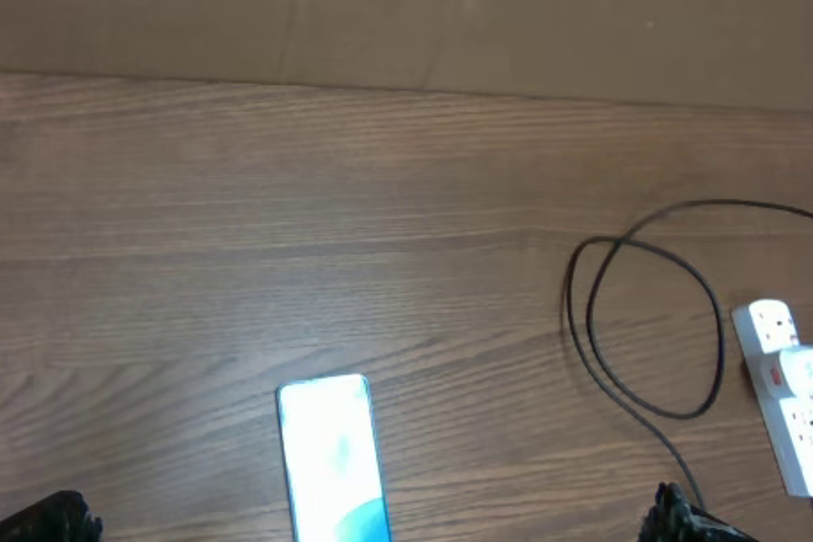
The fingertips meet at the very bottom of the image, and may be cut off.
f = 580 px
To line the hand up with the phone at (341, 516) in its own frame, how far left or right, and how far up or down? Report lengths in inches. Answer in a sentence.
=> The sideways and vertical offset from the gripper's axis to the phone at (341, 516) is 1.1 in left and 10.6 in down.
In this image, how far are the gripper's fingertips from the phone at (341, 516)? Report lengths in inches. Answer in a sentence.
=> Measured from the fingertips, the phone at (341, 516) is 15.2 in away.
